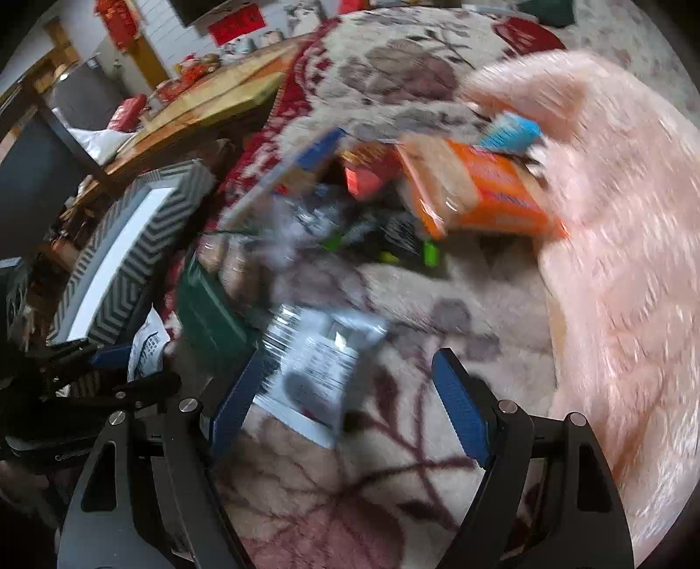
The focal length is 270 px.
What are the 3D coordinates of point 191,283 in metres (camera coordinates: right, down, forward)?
(-0.097, -0.002, 0.149)

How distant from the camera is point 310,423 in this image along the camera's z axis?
0.13 meters

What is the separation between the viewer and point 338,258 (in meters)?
0.17

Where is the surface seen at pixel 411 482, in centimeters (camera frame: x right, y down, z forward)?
(3.4, 10.2, 11.1)

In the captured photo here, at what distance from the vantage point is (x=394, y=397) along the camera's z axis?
0.442 feet

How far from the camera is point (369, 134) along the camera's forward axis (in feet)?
0.84

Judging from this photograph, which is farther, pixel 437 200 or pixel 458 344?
pixel 458 344

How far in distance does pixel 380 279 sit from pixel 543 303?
10.5 centimetres

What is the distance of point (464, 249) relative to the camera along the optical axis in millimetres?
168

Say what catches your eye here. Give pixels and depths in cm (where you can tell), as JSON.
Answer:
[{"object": "pink fleece blanket", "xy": [613, 245]}, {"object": "orange biscuit pack", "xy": [477, 193], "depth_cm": 11.4}, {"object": "red packet", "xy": [368, 175], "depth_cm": 14.7}, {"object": "wooden table", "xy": [210, 105], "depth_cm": 49.3}]

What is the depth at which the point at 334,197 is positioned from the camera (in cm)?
15.8

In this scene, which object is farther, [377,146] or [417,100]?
[417,100]

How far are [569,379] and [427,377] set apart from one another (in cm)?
8.4

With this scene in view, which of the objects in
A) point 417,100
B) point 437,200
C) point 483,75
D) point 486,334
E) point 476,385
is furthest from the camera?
point 417,100

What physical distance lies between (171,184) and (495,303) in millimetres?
407

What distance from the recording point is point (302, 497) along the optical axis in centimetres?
11.5

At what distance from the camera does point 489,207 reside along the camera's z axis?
0.12 meters

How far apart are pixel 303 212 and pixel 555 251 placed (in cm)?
16.4
